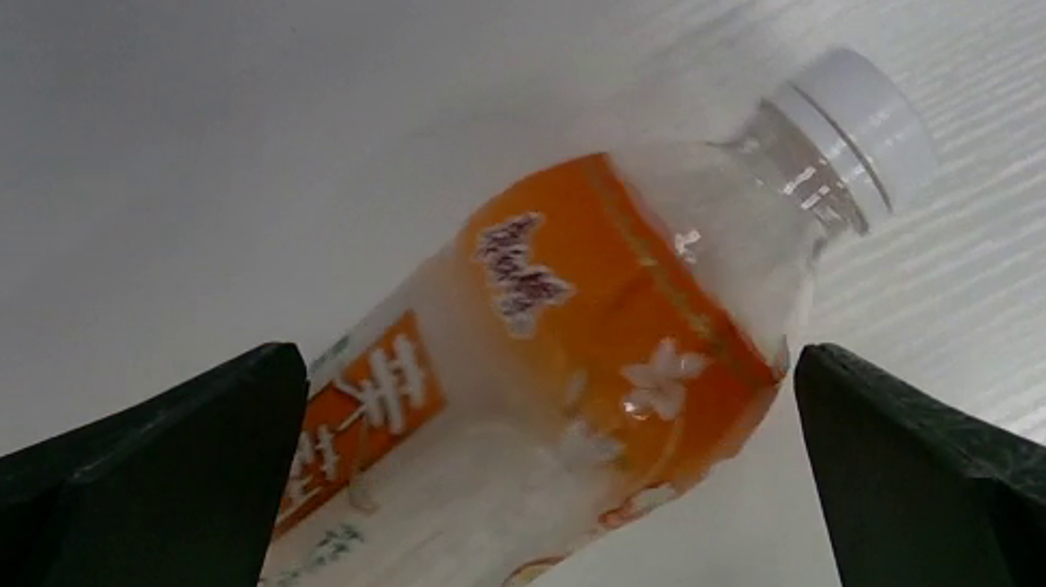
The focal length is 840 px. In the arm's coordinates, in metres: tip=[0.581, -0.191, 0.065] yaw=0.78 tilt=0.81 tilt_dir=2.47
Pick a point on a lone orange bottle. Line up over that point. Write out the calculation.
Lone orange bottle: pixel (573, 408)
Where the gripper would land: (545, 360)
Offset right in the image ≈ 0.008 m
Offset up in the image ≈ -0.001 m
Image right, in the arm's axes = (cos(yaw), sin(yaw)) = (cos(0.78), sin(0.78)) = (0.711, 0.703)
Image up, in the arm's axes = (-sin(yaw), cos(yaw)) = (-0.703, 0.711)
Move = offset right × image right + offset up × image up = 0.008 × (0.711, 0.703) + (-0.001) × (-0.703, 0.711) = (0.006, 0.005) m
Target = tip + move = (0.581, -0.191) + (0.006, 0.005) = (0.587, -0.186) m
Distance to move = √(0.006² + 0.005²) = 0.008 m
Lined up before moving (within 0.02 m)? 0.008 < 0.02, so yes
